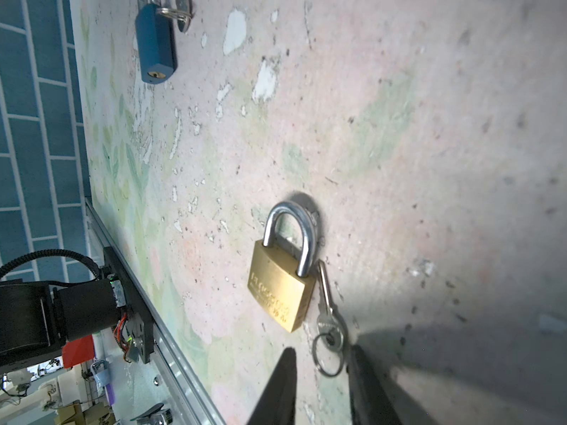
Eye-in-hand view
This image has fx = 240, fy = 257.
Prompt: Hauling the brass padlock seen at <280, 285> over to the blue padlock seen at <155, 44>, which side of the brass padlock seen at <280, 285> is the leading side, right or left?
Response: left

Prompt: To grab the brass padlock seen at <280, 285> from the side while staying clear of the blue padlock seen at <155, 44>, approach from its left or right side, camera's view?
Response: right

